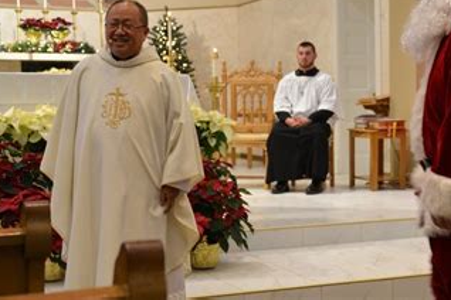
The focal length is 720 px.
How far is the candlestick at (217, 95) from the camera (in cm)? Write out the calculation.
Edge pixels: (218, 76), (213, 109)
True span ≈ 31.1 cm
Span in pixels = √((218 − 213)² + (109 − 76)²) = 33 px
Depth = focal length × true span ÷ span in pixels = 720 × 31.1 ÷ 33 = 678.5 cm
